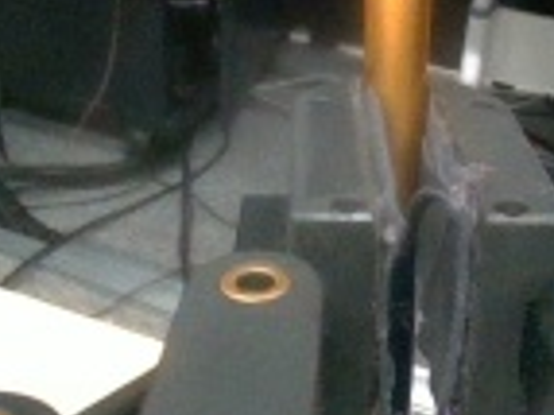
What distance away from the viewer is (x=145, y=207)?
64.95 inches

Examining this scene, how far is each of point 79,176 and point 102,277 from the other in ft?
0.810

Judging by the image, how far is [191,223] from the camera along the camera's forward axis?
162.0 centimetres

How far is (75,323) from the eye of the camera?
19.98 inches

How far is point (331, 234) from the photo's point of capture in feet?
0.259

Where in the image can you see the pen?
[397, 21]

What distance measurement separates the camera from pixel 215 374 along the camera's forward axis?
63 mm

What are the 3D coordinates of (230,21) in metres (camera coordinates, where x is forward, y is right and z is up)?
(1.746, -0.097, 0.392)

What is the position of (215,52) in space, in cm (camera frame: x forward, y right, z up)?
(178.6, -13.2, 33.4)

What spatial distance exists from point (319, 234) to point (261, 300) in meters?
0.010

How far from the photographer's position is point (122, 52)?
1565mm

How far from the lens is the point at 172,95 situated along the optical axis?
5.504ft

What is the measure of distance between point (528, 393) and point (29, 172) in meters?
1.597

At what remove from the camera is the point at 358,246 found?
0.259 ft
